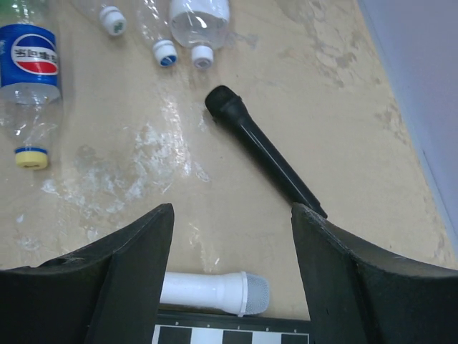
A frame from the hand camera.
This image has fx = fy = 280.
**Question:** If someone named the wrong side of the white cap seen at 111,18 for the bottle seen at 199,21 from the camera's view, which side would the error say: right or left?
**Answer:** Left.

**Question:** If the arm carries something sideways from the black microphone seen at 226,107 to the white cap seen at 111,18, which direction does it move across the picture, left or right?
**Answer:** Left.

**Question:** Turn the image a quarter turn anticlockwise: which of the black microphone seen at 226,107 or the white cap seen at 111,18 is then nearer the left-hand edge?
**Answer:** The white cap.

